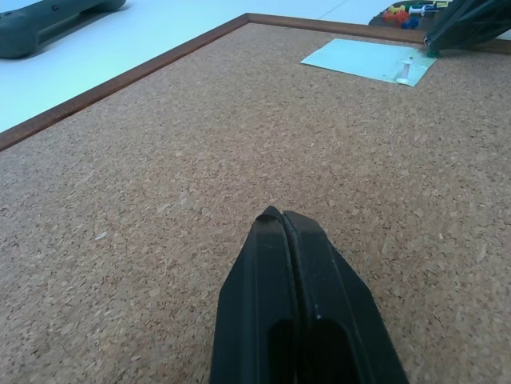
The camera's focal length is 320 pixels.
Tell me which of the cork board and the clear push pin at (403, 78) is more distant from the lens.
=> The clear push pin
